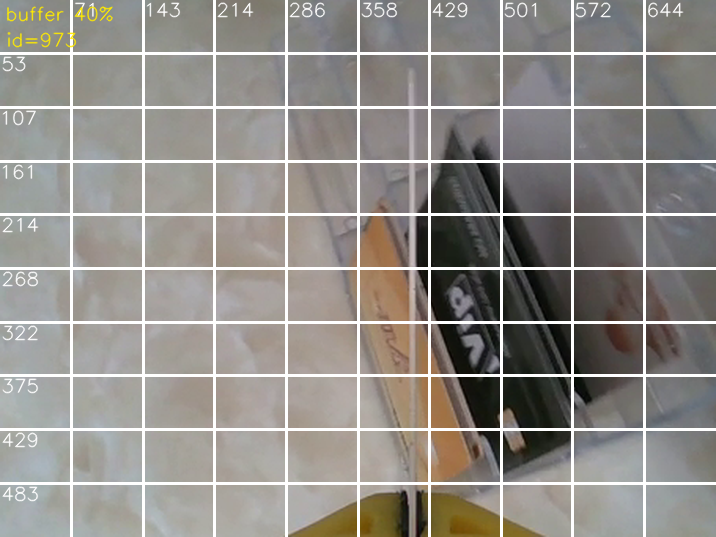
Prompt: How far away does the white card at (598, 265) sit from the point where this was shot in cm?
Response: 14.9

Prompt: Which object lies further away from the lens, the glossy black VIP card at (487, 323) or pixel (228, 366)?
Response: pixel (228, 366)

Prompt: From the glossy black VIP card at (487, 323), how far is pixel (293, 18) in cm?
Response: 20.2

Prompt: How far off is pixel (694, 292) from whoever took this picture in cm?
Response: 22.1

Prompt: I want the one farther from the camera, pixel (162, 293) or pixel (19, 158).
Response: pixel (19, 158)

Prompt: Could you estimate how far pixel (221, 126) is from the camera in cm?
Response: 29.3

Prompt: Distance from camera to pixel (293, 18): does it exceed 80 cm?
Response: no

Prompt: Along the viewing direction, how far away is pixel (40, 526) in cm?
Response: 24.1

